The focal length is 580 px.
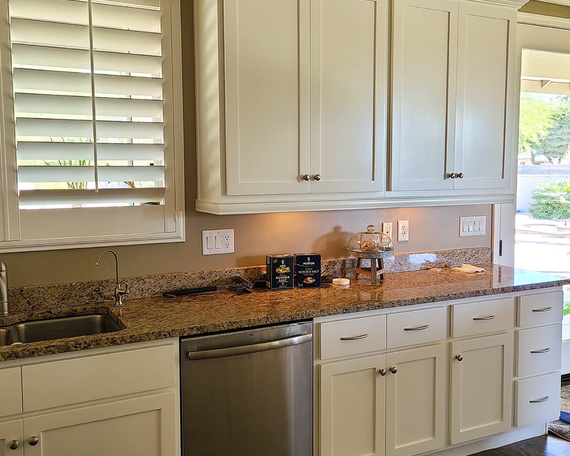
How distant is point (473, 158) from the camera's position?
3.03 meters

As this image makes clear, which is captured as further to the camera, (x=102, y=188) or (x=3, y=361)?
(x=102, y=188)

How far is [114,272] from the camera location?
260 centimetres

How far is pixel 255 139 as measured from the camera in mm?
2479

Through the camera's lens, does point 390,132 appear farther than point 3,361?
Yes

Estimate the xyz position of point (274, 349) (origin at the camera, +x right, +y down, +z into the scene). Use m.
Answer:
(-0.04, 0.48, 2.31)

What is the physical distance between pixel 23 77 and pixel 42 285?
85 centimetres

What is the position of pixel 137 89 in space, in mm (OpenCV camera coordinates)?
(-640, -597, 2523)

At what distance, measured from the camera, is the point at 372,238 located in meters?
2.99

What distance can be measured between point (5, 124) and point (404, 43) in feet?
5.93

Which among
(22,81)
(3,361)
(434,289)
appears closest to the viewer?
(3,361)

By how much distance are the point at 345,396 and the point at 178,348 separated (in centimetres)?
79

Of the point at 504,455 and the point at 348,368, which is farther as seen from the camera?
the point at 504,455

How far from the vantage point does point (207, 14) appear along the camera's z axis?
248 cm

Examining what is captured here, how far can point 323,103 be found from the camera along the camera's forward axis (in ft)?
8.56

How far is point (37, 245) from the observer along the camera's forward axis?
2.42 meters

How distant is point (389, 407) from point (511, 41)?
78.3 inches

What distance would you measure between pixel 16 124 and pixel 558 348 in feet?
9.29

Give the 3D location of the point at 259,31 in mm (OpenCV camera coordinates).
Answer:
(-109, -828, 2448)

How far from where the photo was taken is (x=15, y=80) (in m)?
2.32

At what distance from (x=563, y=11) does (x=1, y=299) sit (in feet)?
11.8

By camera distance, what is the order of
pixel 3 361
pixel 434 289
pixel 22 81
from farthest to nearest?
1. pixel 434 289
2. pixel 22 81
3. pixel 3 361

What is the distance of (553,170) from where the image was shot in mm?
3731
